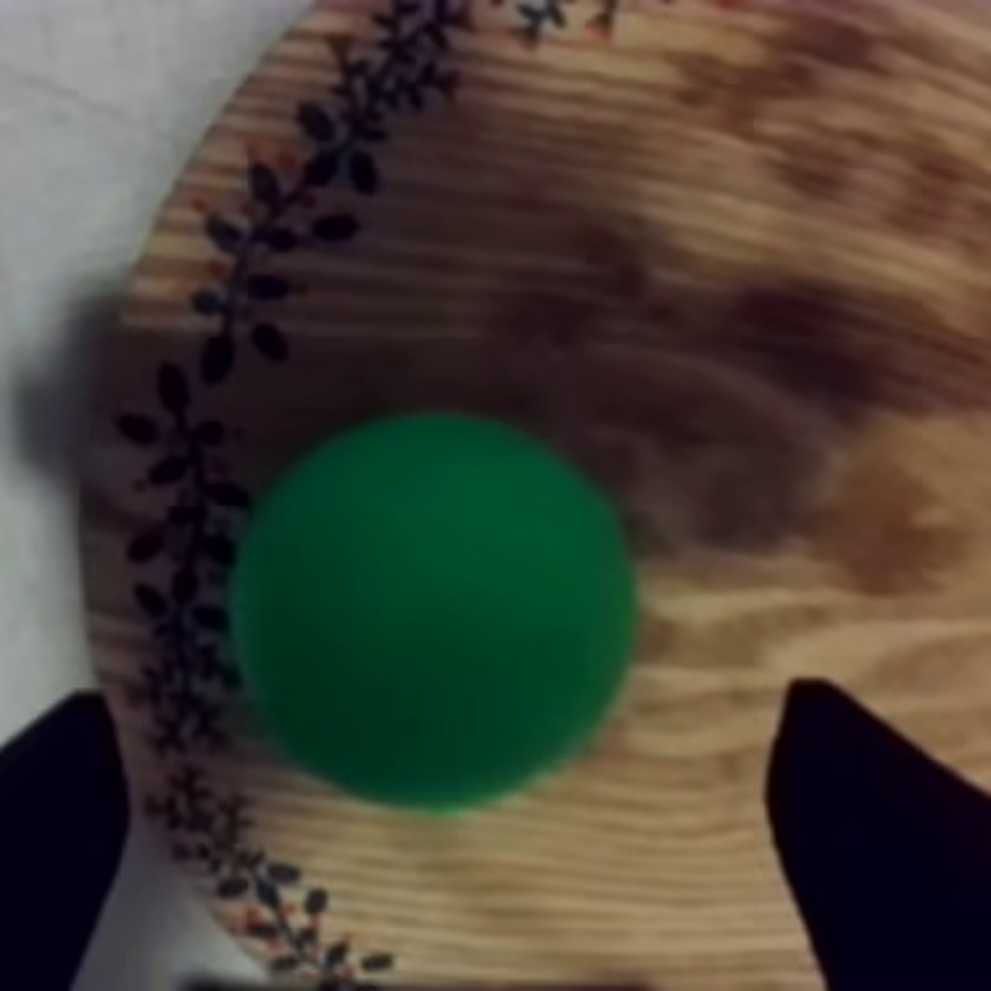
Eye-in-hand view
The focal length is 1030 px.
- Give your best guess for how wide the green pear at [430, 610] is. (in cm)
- 6 centimeters.
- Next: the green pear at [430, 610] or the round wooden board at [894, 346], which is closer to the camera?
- The green pear.
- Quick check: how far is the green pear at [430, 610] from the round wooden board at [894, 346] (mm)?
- 107 millimeters.
